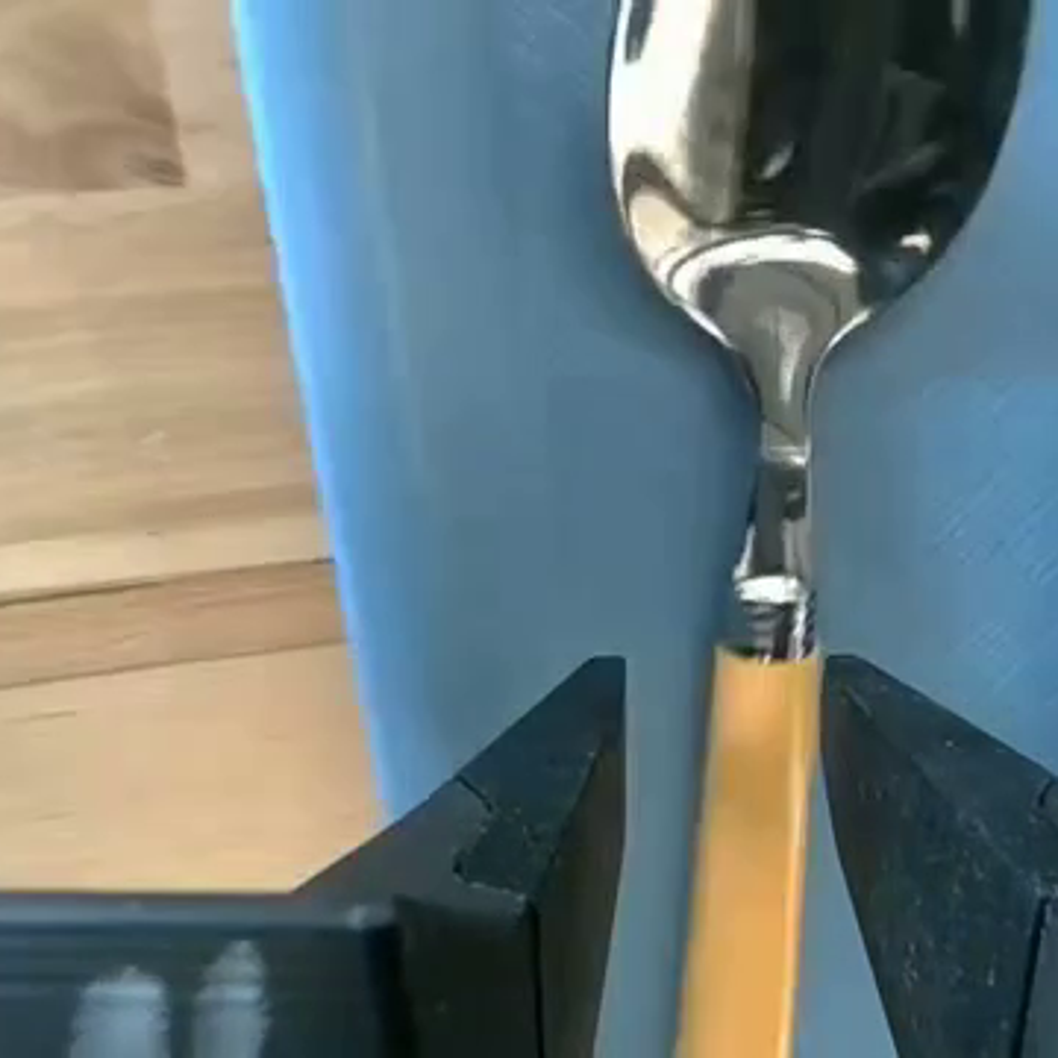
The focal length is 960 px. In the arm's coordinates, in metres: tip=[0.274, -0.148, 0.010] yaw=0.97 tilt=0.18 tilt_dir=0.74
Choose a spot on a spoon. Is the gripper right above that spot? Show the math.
Spoon: at (803, 177)
Going straight down, the gripper lands at: (705, 641)
Offset right in the picture ≈ 0.008 m
Offset up in the picture ≈ 0.057 m
Picture right, in the arm's axes = (cos(yaw), sin(yaw)) = (cos(0.97), sin(0.97)) = (0.565, 0.825)
Picture up, in the arm's axes = (-sin(yaw), cos(yaw)) = (-0.825, 0.565)
Move = offset right × picture right + offset up × picture up = 0.008 × (0.565, 0.825) + 0.057 × (-0.825, 0.565) = (-0.043, 0.039) m
Target = tip + move = (0.274, -0.148) + (-0.043, 0.039) = (0.231, -0.109) m
Distance to move = √((-0.043)² + 0.039²) = 0.058 m
Lined up (within 0.02 m)? 0.058 ≥ 0.02, so no
